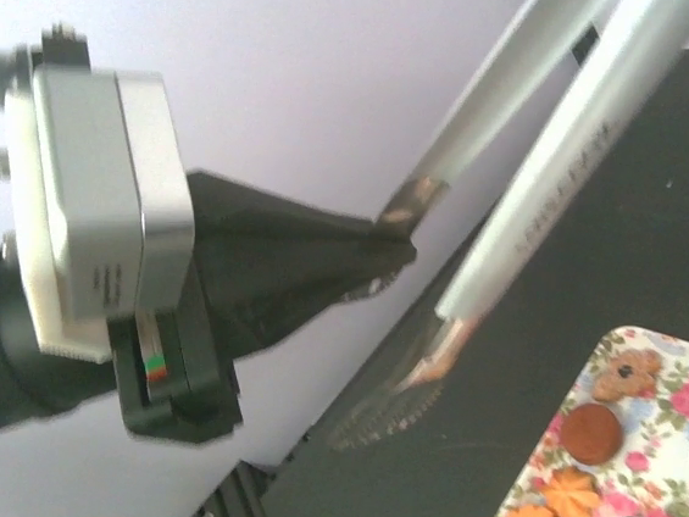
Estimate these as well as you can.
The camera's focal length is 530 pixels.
depth from camera for point [134, 272]
Use cm. Leave out the unit.

11.4

Need depth of point [383, 95] from the camera. Use cm. Leave out the unit.

62.3

How much distance separates the camera from point [146, 415]? Use cm. Leave out the unit.

13.6

What is the depth value of point [95, 309]? Use cm. Leave out the unit.

12.1

How long would a straight line from point [383, 95] to point [95, 309] be? Use cm. Leave out the unit.

55.1

what is distance of point [344, 57] to the camera
Use cm. Leave out the unit.

59.3

